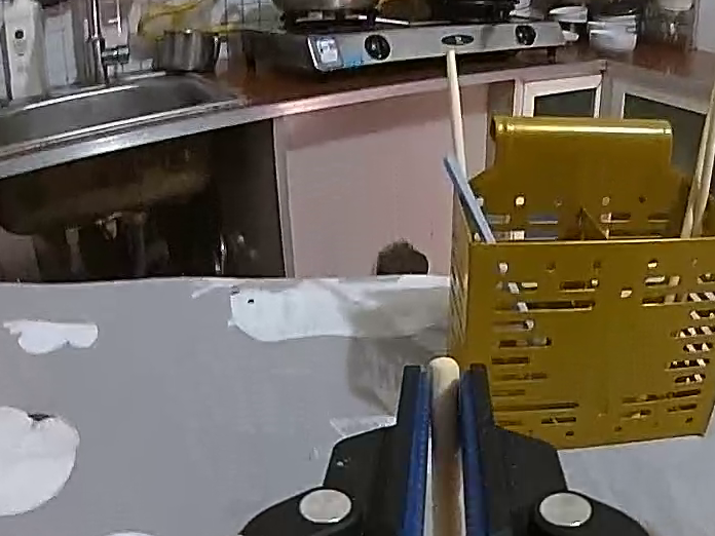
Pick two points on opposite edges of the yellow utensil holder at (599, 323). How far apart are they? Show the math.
Physical span ≈ 18.3 cm
Edge pixels: (600, 443), (607, 120)
Span in the image = √((607 − 600)² + (443 − 120)²) = 323 px
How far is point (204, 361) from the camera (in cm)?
38.9
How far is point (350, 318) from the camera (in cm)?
44.0
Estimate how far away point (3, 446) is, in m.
0.293
